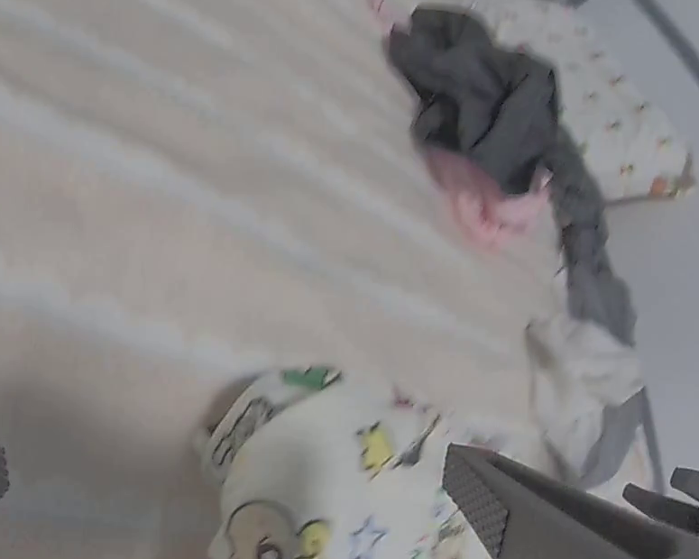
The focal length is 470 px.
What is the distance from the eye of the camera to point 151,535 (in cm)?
16.2

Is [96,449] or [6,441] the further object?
[96,449]

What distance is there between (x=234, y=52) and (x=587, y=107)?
97.5 cm

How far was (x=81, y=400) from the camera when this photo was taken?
0.153m

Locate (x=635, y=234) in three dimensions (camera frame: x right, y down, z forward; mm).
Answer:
(668, -87, 1042)

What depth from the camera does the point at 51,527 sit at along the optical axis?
0.133 metres

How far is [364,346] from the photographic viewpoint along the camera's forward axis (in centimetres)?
30.9

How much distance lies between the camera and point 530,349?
21.42 inches

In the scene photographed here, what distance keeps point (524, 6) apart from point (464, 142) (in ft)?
3.115

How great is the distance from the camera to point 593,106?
101.6 cm

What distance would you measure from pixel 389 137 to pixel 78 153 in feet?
1.070

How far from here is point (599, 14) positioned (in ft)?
4.017

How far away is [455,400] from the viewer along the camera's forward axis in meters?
0.380

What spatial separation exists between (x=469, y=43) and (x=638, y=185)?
0.656 metres

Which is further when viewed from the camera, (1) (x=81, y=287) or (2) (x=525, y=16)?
(2) (x=525, y=16)

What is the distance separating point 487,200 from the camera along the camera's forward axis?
1.659 feet

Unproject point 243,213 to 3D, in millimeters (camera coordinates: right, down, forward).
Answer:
(-60, -38, 260)

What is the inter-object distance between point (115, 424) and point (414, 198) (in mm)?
345

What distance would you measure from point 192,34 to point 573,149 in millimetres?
852

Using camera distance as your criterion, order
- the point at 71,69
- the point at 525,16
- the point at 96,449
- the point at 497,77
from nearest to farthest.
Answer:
the point at 96,449, the point at 71,69, the point at 497,77, the point at 525,16

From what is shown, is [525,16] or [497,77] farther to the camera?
[525,16]

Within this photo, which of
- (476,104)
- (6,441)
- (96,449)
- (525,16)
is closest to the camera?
(6,441)

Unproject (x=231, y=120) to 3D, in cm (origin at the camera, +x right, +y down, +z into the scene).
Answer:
(-7.3, -10.2, 28.0)
